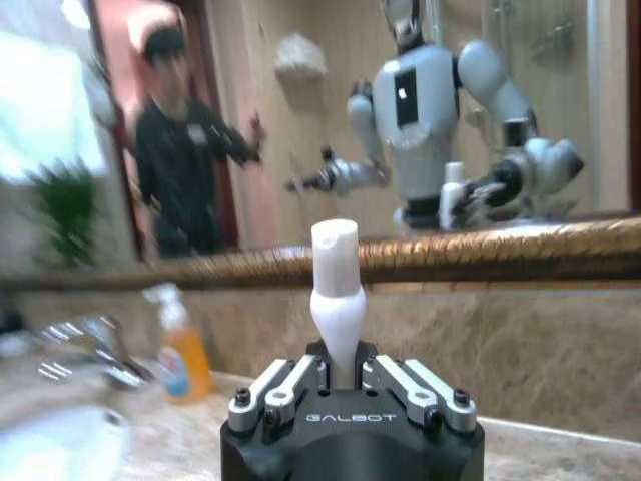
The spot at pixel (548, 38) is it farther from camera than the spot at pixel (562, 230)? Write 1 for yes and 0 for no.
1
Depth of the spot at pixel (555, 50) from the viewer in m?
2.03 metres
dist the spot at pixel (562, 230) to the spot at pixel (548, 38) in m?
2.31 metres
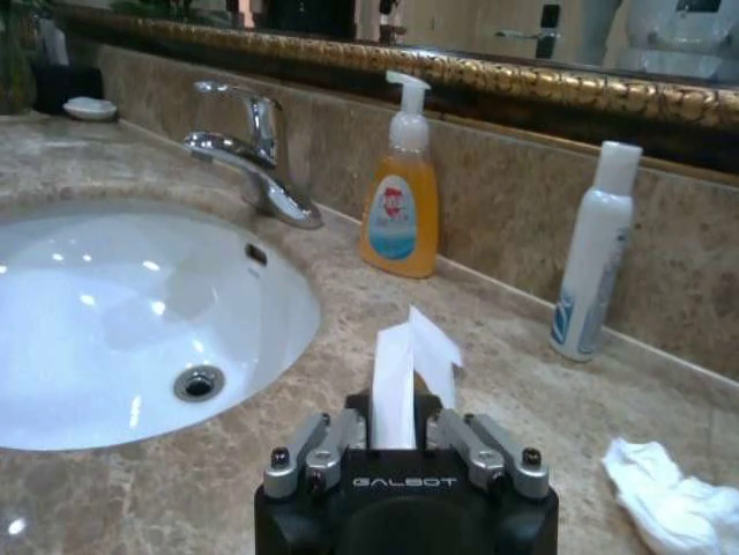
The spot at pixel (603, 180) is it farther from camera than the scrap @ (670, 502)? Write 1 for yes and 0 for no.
1
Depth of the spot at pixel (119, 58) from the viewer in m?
0.80 metres
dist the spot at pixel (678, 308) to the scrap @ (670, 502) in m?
0.20 metres
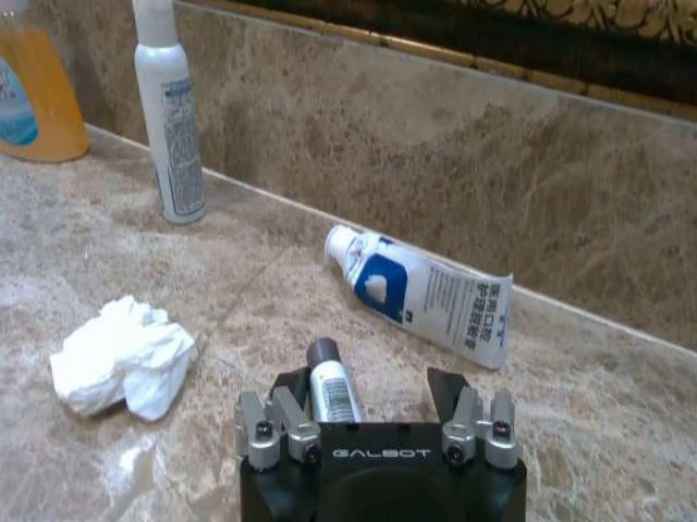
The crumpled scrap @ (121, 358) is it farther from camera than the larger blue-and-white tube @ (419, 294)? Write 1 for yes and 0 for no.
0
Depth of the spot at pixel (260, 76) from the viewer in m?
0.32 metres
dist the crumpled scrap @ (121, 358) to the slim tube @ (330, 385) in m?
0.12 metres
